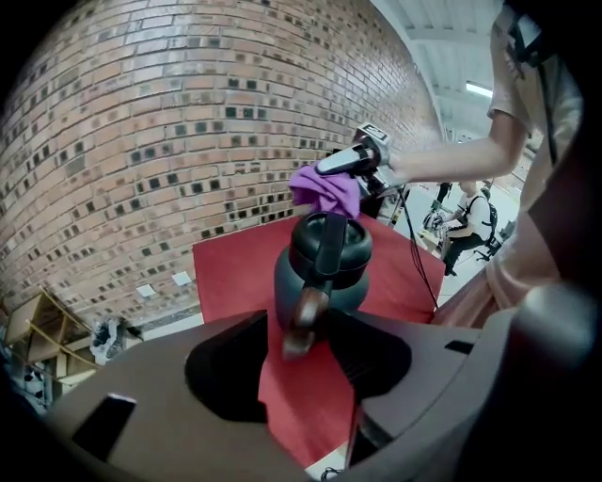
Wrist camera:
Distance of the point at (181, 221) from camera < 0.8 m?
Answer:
yes
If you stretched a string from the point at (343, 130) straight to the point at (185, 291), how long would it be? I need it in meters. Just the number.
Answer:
1.46
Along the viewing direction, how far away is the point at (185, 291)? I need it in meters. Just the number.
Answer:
0.73
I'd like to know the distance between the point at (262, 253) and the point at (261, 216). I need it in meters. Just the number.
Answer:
0.43
